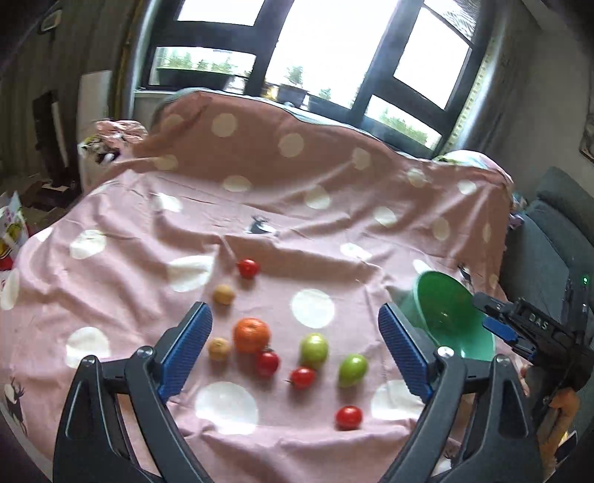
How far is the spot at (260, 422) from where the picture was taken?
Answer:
0.179 m.
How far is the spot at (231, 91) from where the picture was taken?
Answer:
1.007 m.
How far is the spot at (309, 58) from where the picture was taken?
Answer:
0.958 m.
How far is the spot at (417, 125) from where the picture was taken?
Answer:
1.199 m.
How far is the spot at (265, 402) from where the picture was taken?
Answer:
0.200 m.
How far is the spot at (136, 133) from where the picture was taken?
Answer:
0.505 m.
